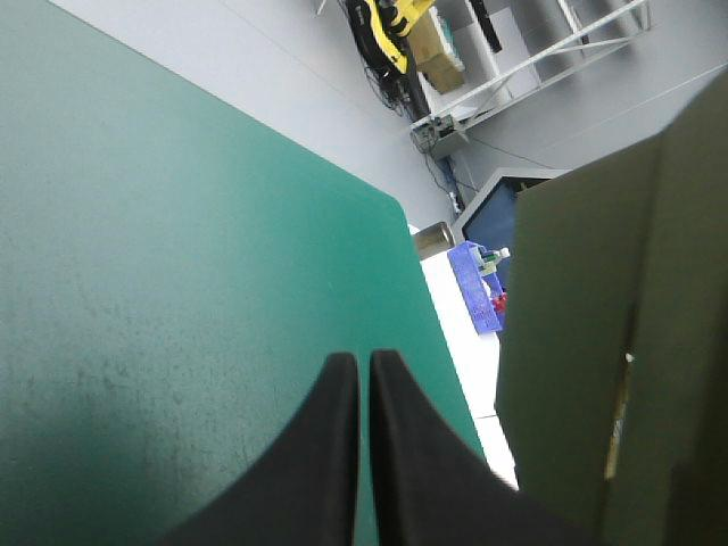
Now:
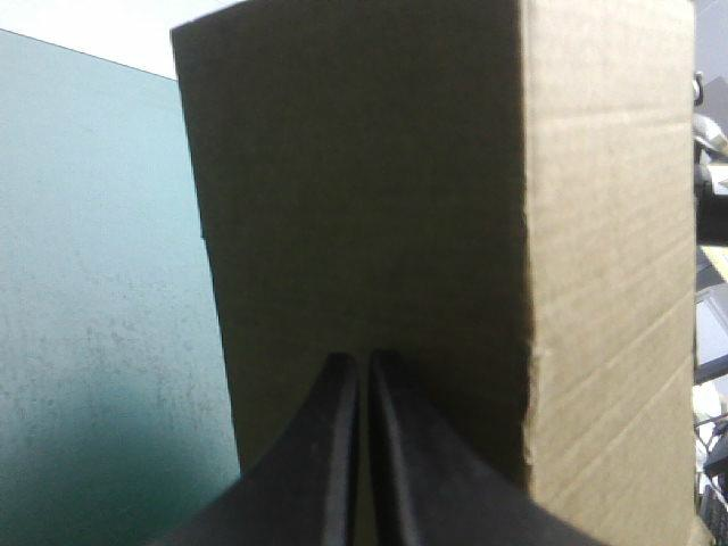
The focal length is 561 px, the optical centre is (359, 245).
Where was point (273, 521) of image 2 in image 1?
on the gripper
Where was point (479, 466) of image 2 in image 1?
on the gripper
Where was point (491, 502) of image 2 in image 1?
on the gripper
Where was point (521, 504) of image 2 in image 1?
on the gripper
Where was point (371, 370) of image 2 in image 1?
on the gripper
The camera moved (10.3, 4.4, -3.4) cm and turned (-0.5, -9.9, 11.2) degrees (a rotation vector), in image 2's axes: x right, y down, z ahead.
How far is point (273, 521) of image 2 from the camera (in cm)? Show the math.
In image 1: it moves with the camera, so can't triangulate
Depth by eye ≈ 6.2 cm
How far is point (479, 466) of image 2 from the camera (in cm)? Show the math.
In image 1: it moves with the camera, so can't triangulate
Depth by eye ≈ 7.5 cm
